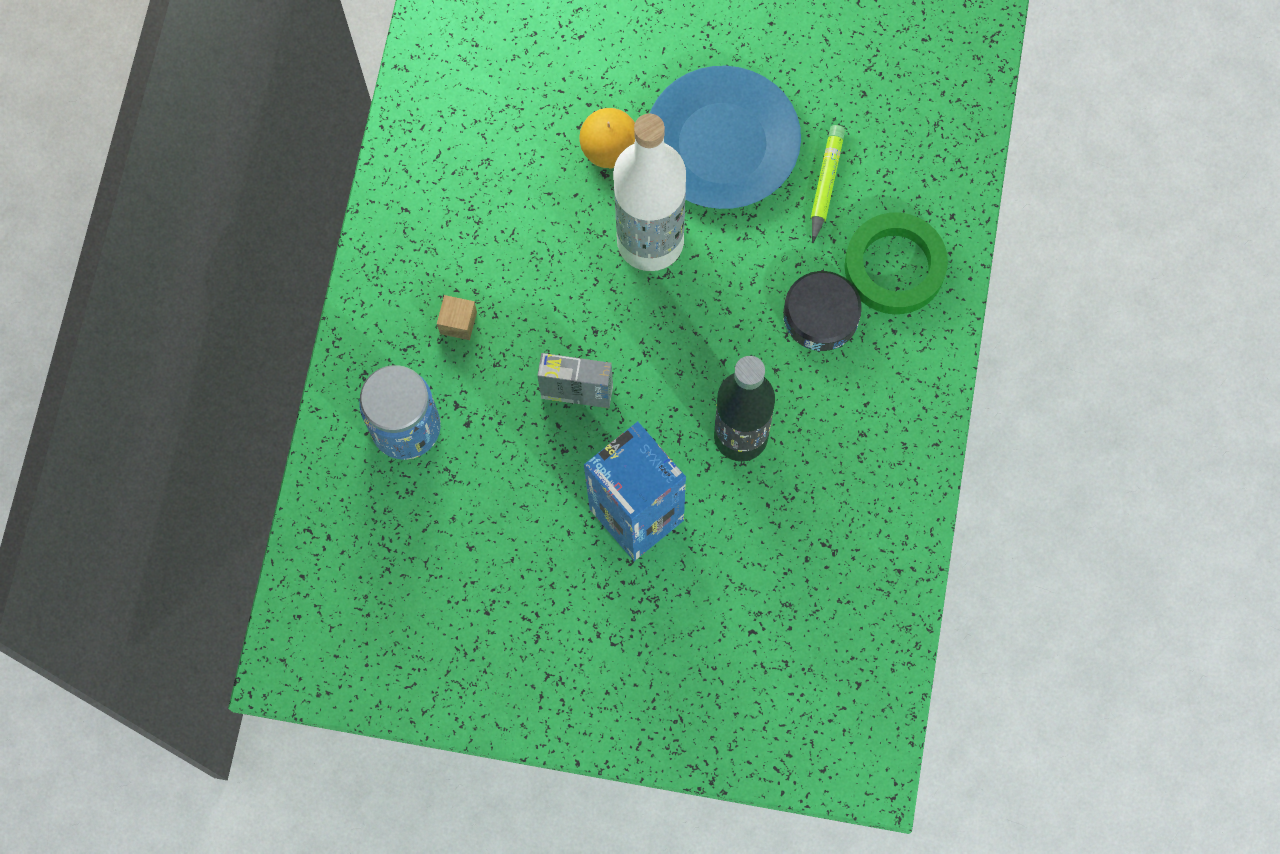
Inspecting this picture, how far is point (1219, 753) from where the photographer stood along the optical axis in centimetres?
296.4

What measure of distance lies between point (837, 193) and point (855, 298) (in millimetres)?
145

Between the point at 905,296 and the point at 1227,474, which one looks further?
the point at 1227,474

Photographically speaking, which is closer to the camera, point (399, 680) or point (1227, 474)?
point (399, 680)

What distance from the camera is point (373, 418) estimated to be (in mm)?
2176

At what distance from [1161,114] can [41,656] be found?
1976 millimetres

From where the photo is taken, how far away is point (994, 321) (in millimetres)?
3153

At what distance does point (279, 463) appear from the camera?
9.687ft

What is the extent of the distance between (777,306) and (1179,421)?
40.32 inches

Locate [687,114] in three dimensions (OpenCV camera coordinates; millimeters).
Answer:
(55, -360, 2388)

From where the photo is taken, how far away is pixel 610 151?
232.5 cm

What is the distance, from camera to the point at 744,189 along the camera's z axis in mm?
2355

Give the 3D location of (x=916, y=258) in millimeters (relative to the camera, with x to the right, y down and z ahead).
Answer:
(312, -190, 2342)

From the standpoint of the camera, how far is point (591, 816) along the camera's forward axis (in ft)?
9.668

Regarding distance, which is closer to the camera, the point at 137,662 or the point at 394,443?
the point at 394,443

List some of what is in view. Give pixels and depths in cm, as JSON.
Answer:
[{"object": "box", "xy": [575, 380], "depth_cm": 221.6}]

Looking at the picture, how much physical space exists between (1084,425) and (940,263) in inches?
34.47

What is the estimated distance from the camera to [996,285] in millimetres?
3169
